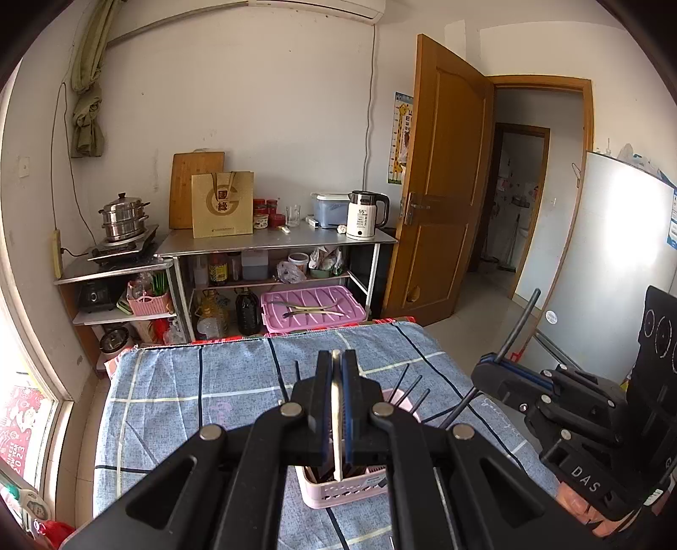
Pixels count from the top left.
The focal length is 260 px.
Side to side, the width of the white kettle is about 209 mm.
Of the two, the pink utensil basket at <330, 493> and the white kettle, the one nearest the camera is the pink utensil basket.
